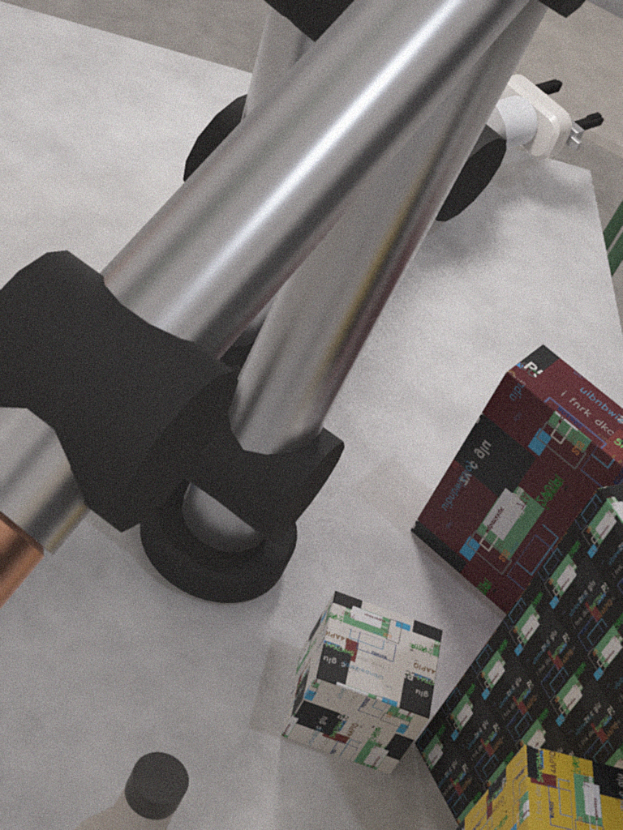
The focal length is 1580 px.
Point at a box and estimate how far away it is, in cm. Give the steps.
Position in the image: (363, 683)
Opposite edges: (339, 756), (391, 611)
Size in the image = √((391 − 339)² + (756 − 611)²) = 154 px
Actual size ≈ 11.1 cm
Depth = focal length × actual size ÷ size in the image = 1580 × 11.1 ÷ 154 = 113.9 cm
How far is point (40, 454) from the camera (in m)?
0.688
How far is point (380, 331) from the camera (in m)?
1.472
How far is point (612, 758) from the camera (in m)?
0.980
